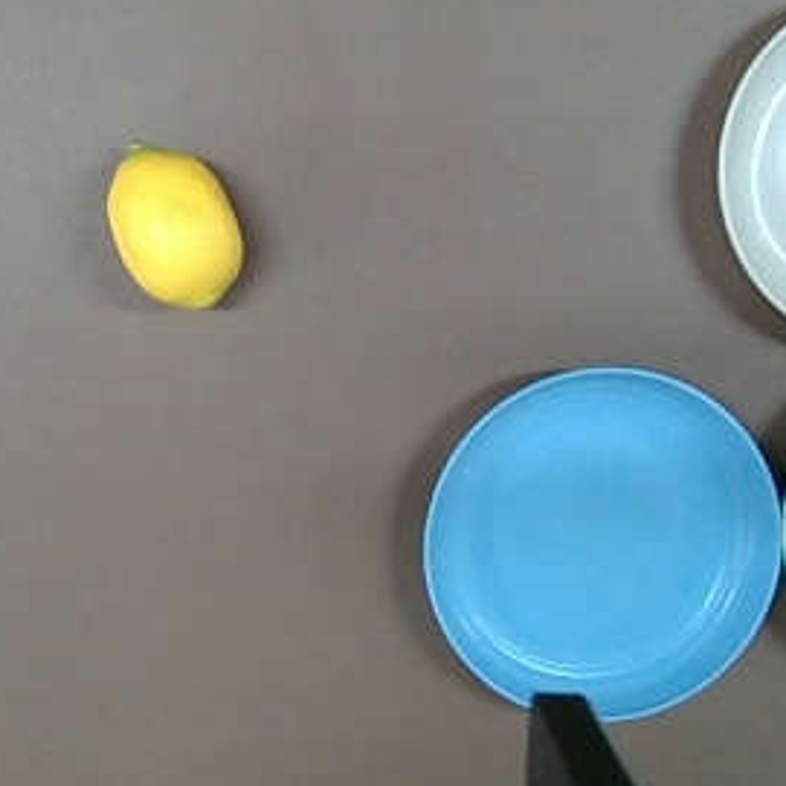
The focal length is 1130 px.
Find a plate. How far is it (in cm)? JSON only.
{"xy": [604, 526], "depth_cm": 62.8}
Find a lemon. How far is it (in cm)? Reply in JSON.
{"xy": [166, 201], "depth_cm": 56.1}
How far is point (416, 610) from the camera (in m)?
0.636
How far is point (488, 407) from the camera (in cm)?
62.9
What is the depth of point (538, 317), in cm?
62.5
